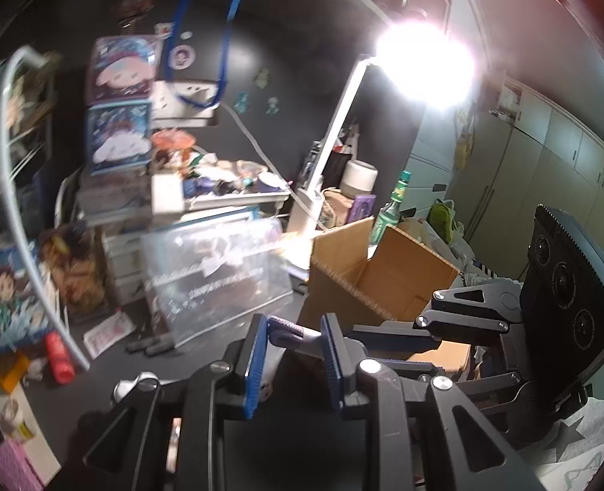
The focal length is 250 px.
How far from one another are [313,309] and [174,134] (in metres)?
0.32

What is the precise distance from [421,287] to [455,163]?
244.9 cm

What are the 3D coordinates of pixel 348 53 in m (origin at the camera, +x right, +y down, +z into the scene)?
(0.135, -0.538, 0.523)

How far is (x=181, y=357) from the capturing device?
0.28m

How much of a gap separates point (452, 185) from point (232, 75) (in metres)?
2.65

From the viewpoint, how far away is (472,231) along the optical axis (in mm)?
2260

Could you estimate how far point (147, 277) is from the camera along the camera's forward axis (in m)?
0.27

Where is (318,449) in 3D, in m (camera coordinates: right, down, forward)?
(0.022, 0.240, 0.216)

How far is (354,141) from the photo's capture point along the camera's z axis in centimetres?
67.2

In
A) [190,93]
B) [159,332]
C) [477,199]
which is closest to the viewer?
[159,332]

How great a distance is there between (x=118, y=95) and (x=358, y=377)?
0.34 meters

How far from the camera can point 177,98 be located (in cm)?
36.3

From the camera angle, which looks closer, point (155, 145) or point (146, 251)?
point (146, 251)

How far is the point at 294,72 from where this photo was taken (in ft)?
1.57

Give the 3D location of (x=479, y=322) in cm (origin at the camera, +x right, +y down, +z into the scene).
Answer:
(11.4, 4.7, 12.1)

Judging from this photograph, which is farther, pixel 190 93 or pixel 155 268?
pixel 190 93

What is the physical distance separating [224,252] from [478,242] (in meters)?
2.81

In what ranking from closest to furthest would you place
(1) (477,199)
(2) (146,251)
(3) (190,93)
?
(2) (146,251) → (3) (190,93) → (1) (477,199)

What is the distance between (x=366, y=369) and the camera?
0.08m

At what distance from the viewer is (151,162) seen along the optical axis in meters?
0.28

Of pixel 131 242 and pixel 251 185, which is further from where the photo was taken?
pixel 251 185

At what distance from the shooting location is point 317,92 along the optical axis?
553 mm

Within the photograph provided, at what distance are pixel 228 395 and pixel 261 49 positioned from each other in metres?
0.57
